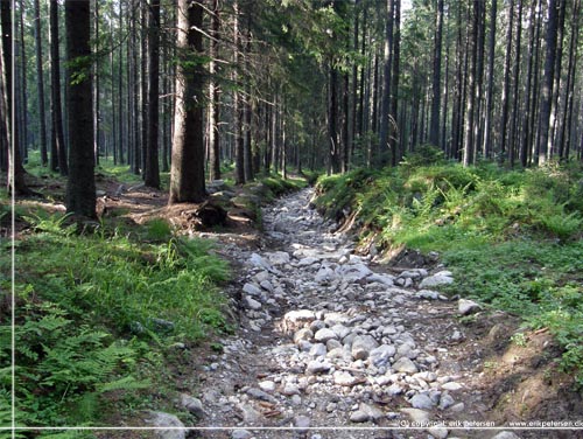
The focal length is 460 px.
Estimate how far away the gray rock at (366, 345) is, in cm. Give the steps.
Opposite edges: (351, 345), (378, 345)
Real span ≈ 31.2 cm
Span in the image = 378 − 351 = 27 px
Depth = focal length × real span ÷ span in the image = 460 × 31.2 ÷ 27 = 531.6 cm
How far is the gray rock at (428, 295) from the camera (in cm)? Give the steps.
Opposite edges: (415, 293), (439, 296)
Real span ≈ 34.9 cm
Span in the image = √((439 − 415)² + (296 − 293)²) = 24 px
Depth = focal length × real span ÷ span in the image = 460 × 34.9 ÷ 24 = 668.9 cm
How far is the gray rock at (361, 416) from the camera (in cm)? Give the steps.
Opposite edges: (349, 417), (370, 417)
Real span ≈ 18.1 cm
Span in the image = 370 − 349 = 21 px
Depth = focal length × real span ÷ span in the image = 460 × 18.1 ÷ 21 = 396.5 cm
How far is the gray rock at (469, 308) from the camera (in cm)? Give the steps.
Opposite edges: (457, 307), (480, 307)
Real span ≈ 29.7 cm
Span in the image = 480 − 457 = 23 px
Depth = focal length × real span ÷ span in the image = 460 × 29.7 ÷ 23 = 594.0 cm
